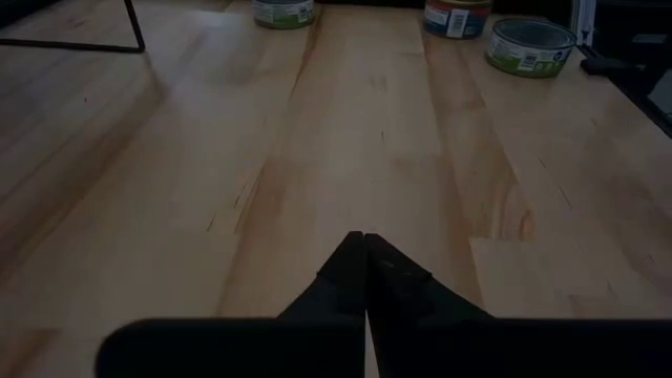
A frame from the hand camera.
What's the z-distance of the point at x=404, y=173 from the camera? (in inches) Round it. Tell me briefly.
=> Depth: 10 in.
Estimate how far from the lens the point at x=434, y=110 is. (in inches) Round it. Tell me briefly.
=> Approximately 12 in.
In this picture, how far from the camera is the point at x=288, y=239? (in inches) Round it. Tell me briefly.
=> Approximately 8 in.
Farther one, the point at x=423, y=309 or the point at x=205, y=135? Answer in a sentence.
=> My answer is the point at x=205, y=135.
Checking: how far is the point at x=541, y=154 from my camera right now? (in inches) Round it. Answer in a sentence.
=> I'd say 11 in.
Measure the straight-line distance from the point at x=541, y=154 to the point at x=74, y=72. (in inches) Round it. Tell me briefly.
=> Around 18 in, point to point.
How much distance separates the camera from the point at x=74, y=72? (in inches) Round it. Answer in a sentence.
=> I'd estimate 14 in.
